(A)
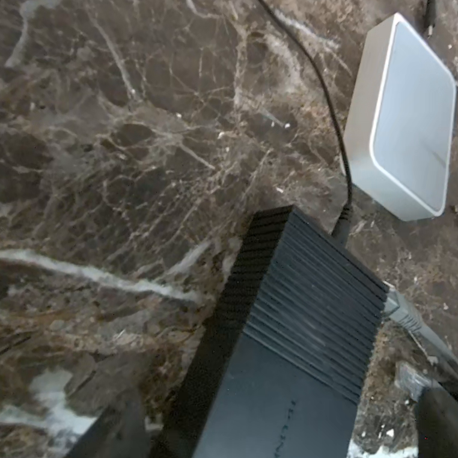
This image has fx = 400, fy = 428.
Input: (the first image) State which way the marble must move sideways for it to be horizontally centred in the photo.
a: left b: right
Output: b
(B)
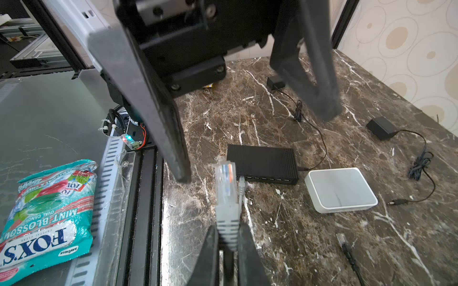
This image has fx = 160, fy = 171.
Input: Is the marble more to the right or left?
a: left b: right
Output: b
